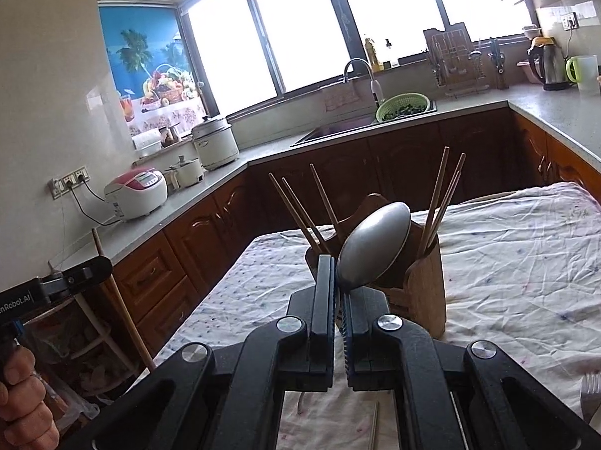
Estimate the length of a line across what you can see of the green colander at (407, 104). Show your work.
Real span ≈ 30.3 cm
Edge pixels: (376, 112), (429, 99)
Span in pixels = √((429 − 376)² + (112 − 99)²) = 55 px
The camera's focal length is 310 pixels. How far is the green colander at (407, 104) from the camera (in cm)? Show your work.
Distance = focal length × real span / span in pixels = 310 × 30.3 / 55 = 170.8 cm
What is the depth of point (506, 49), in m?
1.48
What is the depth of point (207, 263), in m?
1.32
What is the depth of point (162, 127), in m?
1.96
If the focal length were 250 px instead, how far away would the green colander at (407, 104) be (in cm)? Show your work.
Distance = focal length × real span / span in pixels = 250 × 30.3 / 55 = 137.7 cm
